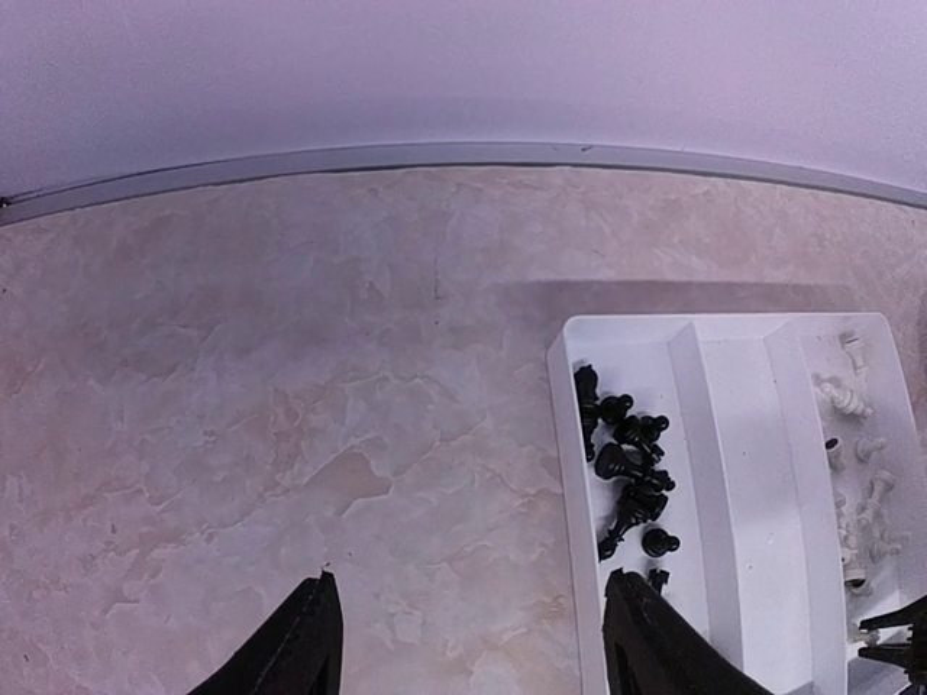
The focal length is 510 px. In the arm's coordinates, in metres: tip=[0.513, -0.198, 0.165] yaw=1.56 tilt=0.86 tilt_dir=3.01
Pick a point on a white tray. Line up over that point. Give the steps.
White tray: pixel (755, 571)
Going straight down, the gripper lands at: (428, 571)
Error right in the image ≈ 0.189 m
Error up in the image ≈ -0.019 m
Image right, in the arm's axes = (cos(yaw), sin(yaw)) = (cos(1.56), sin(1.56)) = (0.011, 1.000)
Image up, in the arm's axes = (-sin(yaw), cos(yaw)) = (-1.000, 0.011)
Move = error right * image right + error up * image up = 0.189 * (0.011, 1.000) + (-0.019) * (-1.000, 0.011) = (0.021, 0.189) m
Goal = tip + move = (0.513, -0.198) + (0.021, 0.189) = (0.534, -0.009) m
Length of the move = sqrt(0.021^2 + 0.189^2) = 0.190 m
Lined up already (within 0.02 m)? 0.190 >= 0.02, so no
